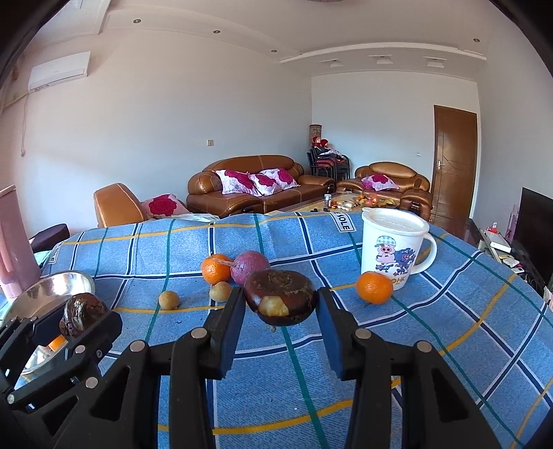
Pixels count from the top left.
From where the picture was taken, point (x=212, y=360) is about 0.07m away.
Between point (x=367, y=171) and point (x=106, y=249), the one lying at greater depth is point (x=367, y=171).
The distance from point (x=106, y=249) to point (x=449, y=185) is 4.41m.
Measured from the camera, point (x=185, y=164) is 2.41m away.
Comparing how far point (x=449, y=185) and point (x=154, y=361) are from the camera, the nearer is point (x=154, y=361).
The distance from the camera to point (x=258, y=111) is 3.02m.
